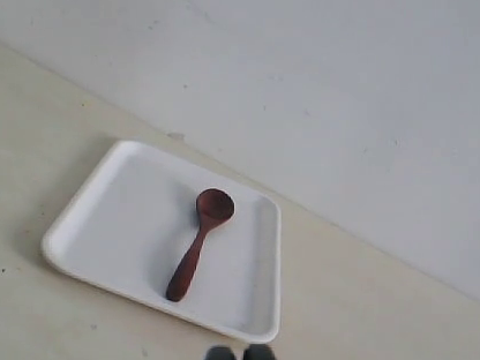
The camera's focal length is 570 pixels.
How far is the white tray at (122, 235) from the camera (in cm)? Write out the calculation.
Actual size ~ 19.5 cm
Edges: (74, 197), (280, 276)
Apparent size = sqrt((280 - 74)**2 + (276 - 197)**2) = 221 px
Depth = focal length * actual size / apparent size = 570 * 19.5 / 221 = 50.3 cm
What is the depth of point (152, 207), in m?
0.551
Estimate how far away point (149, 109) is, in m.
0.702
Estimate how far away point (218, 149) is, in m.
0.697
